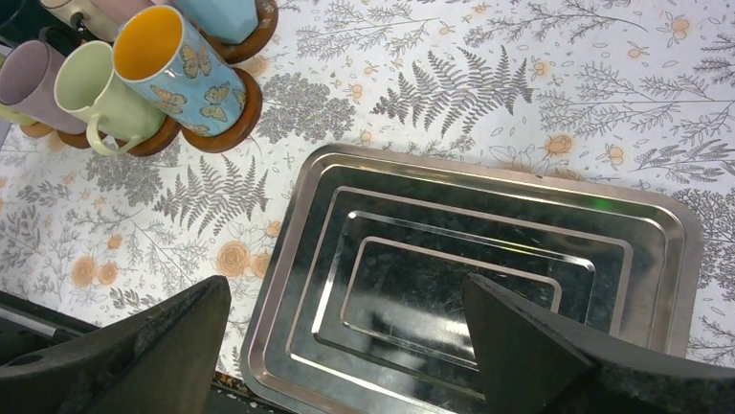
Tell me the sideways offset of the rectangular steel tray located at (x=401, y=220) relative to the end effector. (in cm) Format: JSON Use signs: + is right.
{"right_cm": 5.2}

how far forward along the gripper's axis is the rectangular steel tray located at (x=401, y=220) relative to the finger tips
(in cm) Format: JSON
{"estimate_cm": 18.3}

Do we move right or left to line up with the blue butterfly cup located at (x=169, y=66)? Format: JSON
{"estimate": "left"}

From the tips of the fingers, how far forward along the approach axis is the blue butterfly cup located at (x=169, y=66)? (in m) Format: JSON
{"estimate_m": 0.272}

